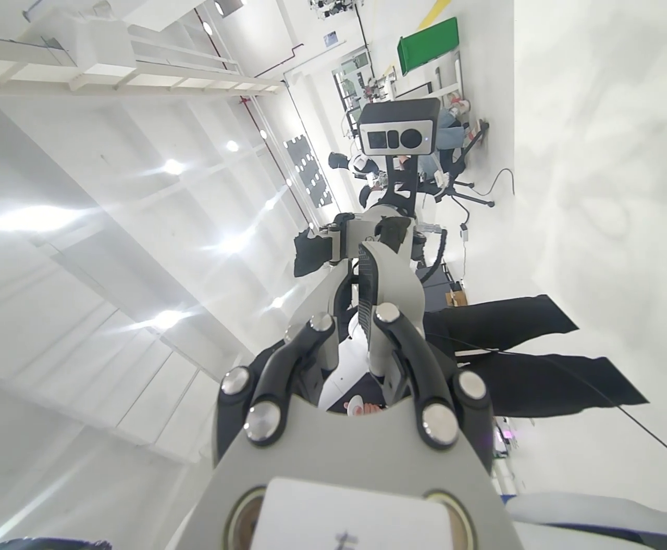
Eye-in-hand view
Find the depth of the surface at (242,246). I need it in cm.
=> 534.3
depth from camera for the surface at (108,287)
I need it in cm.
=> 376.8
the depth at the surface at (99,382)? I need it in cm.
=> 349.4
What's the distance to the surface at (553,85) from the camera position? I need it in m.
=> 0.257
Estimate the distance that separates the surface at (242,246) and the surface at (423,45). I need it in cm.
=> 488.7
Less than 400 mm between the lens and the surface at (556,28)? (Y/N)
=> Y
